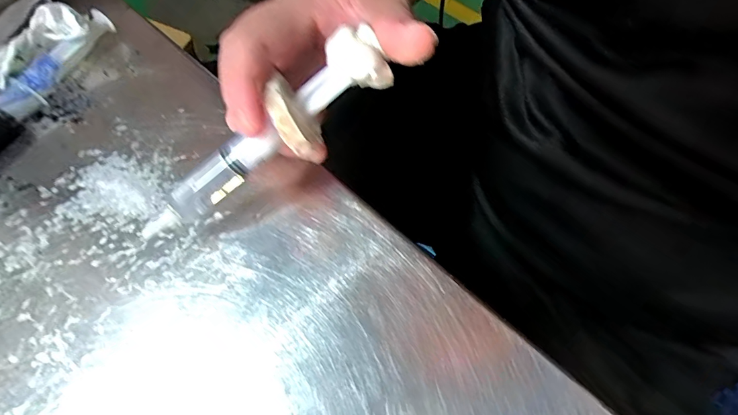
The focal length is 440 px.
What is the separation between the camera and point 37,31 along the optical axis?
0.271 m

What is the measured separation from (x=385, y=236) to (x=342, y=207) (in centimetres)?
4.1

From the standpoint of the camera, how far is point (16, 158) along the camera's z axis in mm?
262

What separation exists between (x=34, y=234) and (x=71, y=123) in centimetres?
7.3

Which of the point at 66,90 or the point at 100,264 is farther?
the point at 66,90

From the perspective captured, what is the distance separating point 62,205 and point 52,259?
0.032m

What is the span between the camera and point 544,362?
0.308 meters

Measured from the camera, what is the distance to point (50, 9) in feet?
0.882

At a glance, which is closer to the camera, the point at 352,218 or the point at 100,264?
the point at 100,264

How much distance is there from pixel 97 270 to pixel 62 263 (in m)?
0.020

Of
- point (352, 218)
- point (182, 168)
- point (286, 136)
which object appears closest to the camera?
point (286, 136)

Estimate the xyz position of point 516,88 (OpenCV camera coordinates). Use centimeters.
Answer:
(9.2, -7.5, 27.4)

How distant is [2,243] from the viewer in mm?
236

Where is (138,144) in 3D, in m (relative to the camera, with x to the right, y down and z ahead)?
(-0.140, -0.038, 0.264)

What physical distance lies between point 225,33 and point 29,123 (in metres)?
0.178

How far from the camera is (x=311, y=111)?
0.644 feet

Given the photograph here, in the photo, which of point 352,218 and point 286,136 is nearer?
point 286,136

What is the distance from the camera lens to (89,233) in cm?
23.9

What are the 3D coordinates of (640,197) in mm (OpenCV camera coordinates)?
(148, -6, 238)

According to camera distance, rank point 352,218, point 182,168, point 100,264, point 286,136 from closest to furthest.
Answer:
point 286,136, point 100,264, point 182,168, point 352,218

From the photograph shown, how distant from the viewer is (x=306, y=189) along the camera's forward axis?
0.276 m

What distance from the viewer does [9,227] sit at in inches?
9.44

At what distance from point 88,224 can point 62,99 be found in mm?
92
